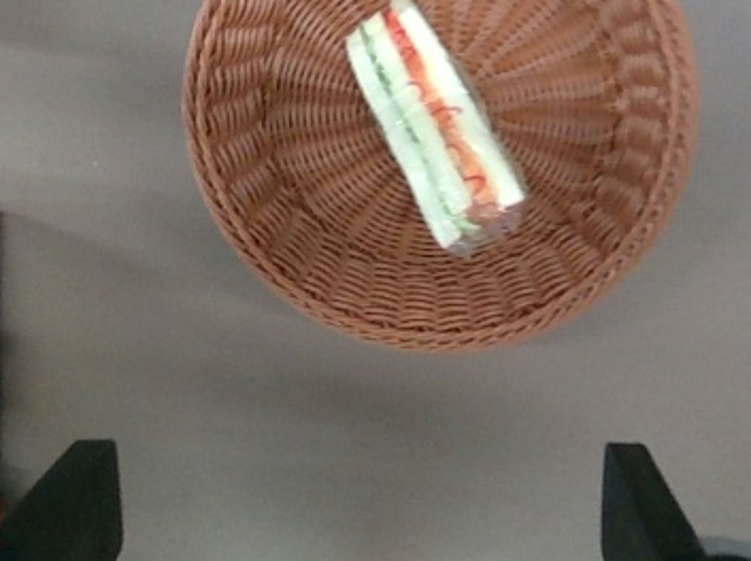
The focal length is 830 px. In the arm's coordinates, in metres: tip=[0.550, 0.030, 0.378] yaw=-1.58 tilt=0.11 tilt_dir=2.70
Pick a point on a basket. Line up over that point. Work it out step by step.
Basket: pixel (439, 94)
Spot straight below the gripper: (426, 153)
Offset right in the picture ~ 0.007 m
Offset up in the picture ~ 0.028 m
Picture right, in the arm's axes = (cos(yaw), sin(yaw)) = (cos(-1.58), sin(-1.58)) = (-0.009, -1.000)
Picture up, in the arm's axes = (-sin(yaw), cos(yaw)) = (1.000, -0.009)
Move = offset right * picture right + offset up * picture up = 0.007 * (-0.009, -1.000) + 0.028 * (1.000, -0.009) = (0.028, -0.007) m
New position = tip + move = (0.550, 0.030) + (0.028, -0.007) = (0.578, 0.023) m
Length of the move = sqrt(0.028**2 + (-0.007)**2) = 0.029 m
Lined up already (within 0.02 m)? 0.029 >= 0.02, so no
